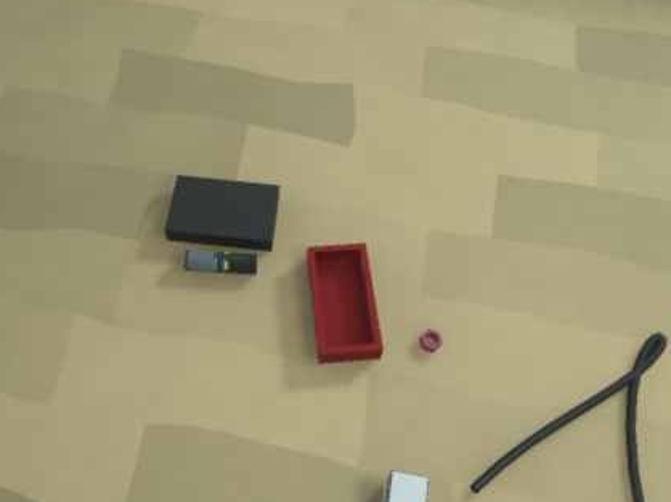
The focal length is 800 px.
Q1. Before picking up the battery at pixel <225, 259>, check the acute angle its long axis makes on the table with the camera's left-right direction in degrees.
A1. about 1°

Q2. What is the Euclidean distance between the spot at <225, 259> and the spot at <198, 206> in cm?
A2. about 4.7 centimeters

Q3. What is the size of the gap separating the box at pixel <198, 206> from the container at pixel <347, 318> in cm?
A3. about 2.5 centimeters

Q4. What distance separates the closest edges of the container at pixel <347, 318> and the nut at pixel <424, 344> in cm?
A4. about 2.8 centimeters

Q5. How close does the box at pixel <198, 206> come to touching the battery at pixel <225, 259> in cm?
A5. about 0.8 centimeters

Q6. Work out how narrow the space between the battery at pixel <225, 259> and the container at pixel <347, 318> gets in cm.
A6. about 3.4 centimeters

